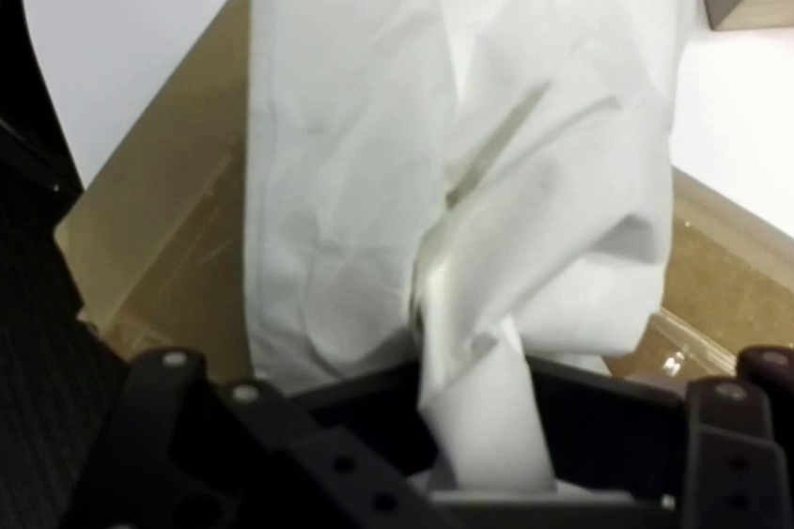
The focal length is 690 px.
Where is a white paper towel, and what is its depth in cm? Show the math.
Location: (354, 178)
Edge pixels: (246, 198), (672, 210)
Size in the image = sqrt((672 - 246)^2 + (210 - 198)^2) = 426 px
Real size ≈ 8.2 cm
Distance from the camera = focal length * real size / size in the image = 690 * 8.2 / 426 = 13.3 cm
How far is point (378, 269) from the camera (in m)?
0.127
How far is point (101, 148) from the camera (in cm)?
26.1
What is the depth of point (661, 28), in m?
0.132
